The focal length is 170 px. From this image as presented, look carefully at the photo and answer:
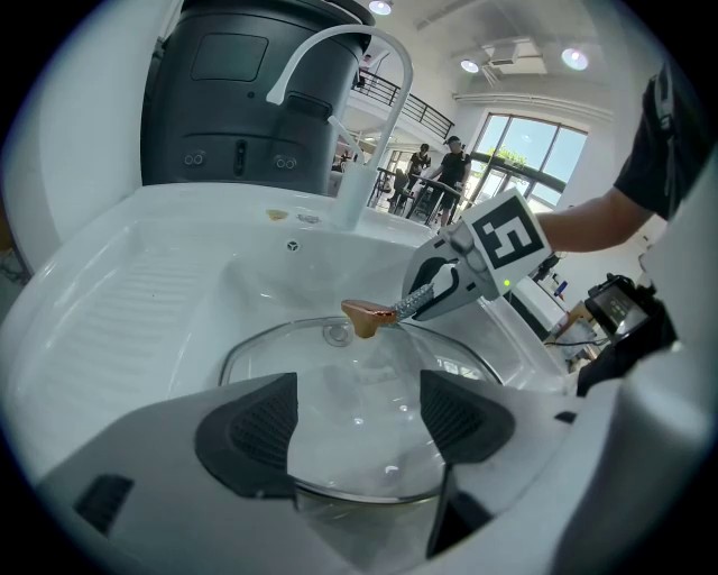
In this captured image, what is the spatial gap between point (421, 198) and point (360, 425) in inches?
107.82

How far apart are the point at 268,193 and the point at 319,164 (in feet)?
0.823

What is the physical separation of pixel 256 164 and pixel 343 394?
55.0cm

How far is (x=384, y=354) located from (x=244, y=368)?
0.250 m

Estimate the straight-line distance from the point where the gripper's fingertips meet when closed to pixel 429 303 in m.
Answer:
0.147

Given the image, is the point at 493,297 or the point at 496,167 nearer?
the point at 493,297

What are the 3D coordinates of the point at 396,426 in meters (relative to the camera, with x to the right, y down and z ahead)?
(0.057, 0.220, 0.220)

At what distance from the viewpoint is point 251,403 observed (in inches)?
1.97

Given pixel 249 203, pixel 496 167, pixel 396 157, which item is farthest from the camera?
pixel 396 157

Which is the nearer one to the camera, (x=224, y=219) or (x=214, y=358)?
(x=214, y=358)

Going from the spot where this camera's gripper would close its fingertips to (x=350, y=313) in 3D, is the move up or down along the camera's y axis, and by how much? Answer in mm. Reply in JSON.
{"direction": "up", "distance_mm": 24}

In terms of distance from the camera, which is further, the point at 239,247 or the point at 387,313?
the point at 239,247

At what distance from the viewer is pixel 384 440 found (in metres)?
0.199

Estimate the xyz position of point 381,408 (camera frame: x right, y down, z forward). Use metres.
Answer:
(0.035, 0.196, 0.239)

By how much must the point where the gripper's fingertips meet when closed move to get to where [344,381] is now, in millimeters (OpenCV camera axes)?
(-34, 104, 151)

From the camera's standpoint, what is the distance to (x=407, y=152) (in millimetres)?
4092

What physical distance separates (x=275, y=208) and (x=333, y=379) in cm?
31.7

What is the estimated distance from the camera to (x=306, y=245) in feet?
0.916

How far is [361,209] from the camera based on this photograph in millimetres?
281

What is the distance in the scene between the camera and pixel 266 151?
322mm

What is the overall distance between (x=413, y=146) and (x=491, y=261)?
6.042m

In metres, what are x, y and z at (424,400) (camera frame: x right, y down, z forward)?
(0.035, 0.061, 0.078)

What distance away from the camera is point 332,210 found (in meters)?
0.291

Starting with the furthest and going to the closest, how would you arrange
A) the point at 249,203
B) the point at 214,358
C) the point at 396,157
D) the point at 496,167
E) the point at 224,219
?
the point at 396,157
the point at 496,167
the point at 249,203
the point at 224,219
the point at 214,358

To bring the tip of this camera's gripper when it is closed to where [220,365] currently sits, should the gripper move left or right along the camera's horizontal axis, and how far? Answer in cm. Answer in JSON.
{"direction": "left", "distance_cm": 16.1}

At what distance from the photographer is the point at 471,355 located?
19.6 cm

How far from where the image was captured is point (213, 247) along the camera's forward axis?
211mm
